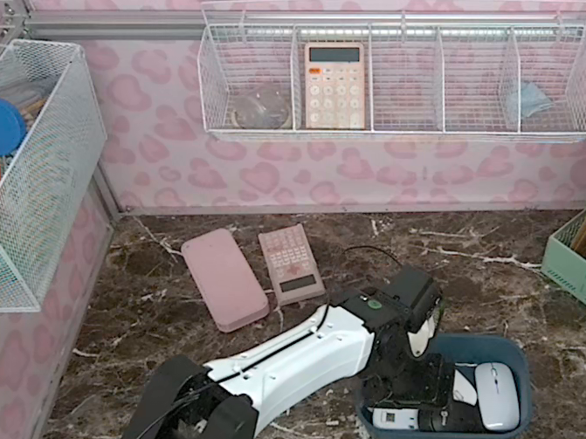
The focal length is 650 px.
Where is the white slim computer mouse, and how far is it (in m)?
(499, 403), 0.952 m
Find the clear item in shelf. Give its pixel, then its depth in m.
(258, 111), 0.949 m
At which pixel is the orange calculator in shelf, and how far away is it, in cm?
(334, 73), 95.1 cm
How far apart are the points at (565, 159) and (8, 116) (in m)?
0.874
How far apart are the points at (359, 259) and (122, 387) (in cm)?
43.5
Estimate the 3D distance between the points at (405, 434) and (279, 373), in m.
0.399
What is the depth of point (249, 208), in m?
1.269
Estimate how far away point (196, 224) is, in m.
1.211
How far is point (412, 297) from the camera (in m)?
0.746
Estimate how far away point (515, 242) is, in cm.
118.3
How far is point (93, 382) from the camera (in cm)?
100.3
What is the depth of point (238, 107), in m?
0.967
